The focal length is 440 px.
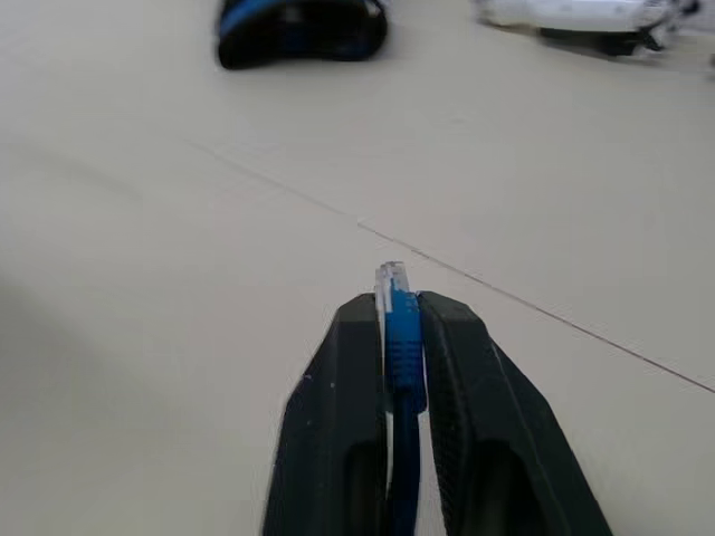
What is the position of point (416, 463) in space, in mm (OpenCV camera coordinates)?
(11, 34, 77)

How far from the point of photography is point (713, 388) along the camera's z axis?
0.531ft

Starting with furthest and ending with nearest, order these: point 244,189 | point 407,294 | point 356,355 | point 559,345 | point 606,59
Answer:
point 606,59 → point 244,189 → point 559,345 → point 407,294 → point 356,355

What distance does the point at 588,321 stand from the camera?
181mm

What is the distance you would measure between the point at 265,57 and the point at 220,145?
0.134 m

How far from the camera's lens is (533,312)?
0.605ft

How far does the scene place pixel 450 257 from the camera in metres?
0.206

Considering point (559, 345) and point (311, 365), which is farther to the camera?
point (559, 345)

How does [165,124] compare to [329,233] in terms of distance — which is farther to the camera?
[165,124]

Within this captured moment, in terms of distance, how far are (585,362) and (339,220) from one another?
12.7 centimetres

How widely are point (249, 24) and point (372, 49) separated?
4.04 inches

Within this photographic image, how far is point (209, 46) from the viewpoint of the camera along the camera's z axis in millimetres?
382

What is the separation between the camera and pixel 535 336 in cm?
17.6

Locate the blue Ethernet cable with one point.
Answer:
(401,336)

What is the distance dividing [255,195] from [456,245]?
110 mm

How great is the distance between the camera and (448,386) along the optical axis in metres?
0.068

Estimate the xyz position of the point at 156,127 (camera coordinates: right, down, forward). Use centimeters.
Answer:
(-12.9, -9.3, 29.1)

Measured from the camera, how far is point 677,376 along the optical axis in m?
0.164
